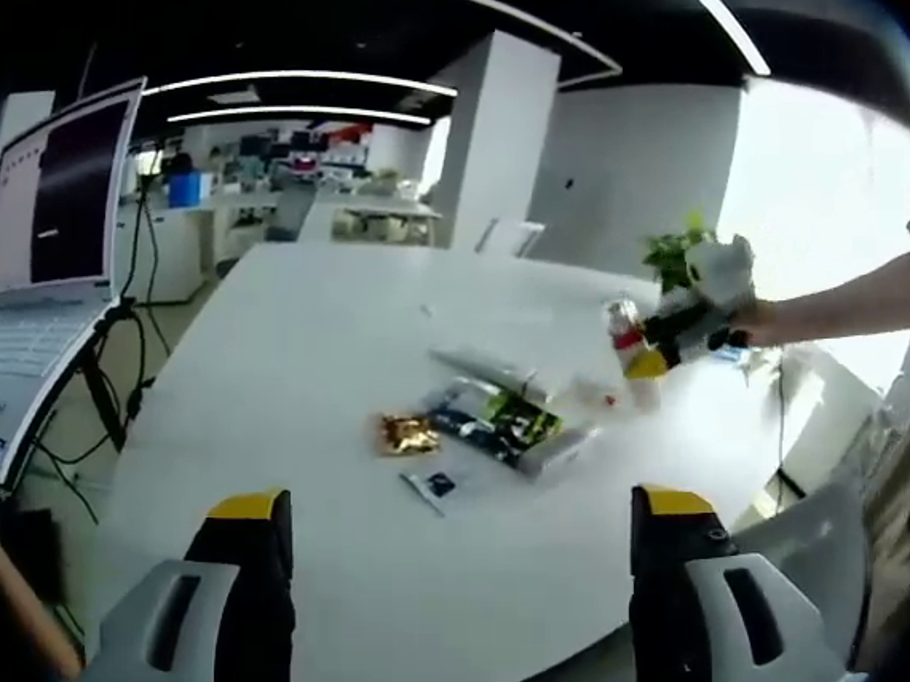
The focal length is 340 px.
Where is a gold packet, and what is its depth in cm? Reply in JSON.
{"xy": [406, 435], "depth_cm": 34.5}
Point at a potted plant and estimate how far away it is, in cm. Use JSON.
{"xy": [664, 257], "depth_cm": 93.9}
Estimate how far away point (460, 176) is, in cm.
256.7
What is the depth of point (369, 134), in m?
5.159
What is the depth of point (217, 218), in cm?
225.6
